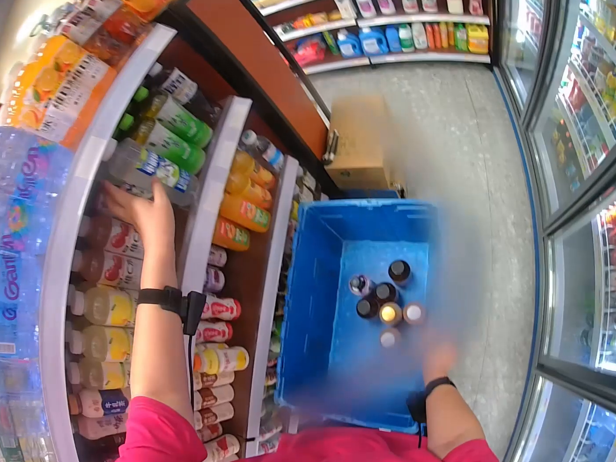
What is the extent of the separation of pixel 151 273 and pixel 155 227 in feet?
0.221

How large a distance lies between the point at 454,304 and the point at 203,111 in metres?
1.286

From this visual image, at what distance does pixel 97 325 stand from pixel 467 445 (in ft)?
1.976

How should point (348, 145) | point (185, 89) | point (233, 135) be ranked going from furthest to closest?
point (348, 145) → point (233, 135) → point (185, 89)

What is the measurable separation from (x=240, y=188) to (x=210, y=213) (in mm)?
202

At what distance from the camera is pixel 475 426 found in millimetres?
261

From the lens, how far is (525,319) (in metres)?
0.993

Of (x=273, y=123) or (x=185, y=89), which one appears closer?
(x=185, y=89)

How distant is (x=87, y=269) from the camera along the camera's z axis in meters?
0.389

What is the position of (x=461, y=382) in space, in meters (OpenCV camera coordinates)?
(0.769, 0.728, 1.027)

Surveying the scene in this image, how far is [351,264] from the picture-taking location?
3.265 feet

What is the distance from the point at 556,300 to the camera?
0.801m

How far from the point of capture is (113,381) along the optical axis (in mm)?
350

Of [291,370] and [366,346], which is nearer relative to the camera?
[291,370]

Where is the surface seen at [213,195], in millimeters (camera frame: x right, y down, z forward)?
(-193, -77, 530)

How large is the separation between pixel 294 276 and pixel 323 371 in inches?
15.65

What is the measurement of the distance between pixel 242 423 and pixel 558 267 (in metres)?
1.446

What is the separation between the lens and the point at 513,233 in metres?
1.164

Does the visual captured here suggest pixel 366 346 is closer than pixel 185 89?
No

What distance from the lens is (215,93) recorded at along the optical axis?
23.40 inches

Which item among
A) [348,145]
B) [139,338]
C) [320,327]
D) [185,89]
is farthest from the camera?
[348,145]

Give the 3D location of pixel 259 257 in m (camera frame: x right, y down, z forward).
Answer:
(-0.146, 0.079, 0.802)

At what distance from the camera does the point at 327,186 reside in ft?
3.613
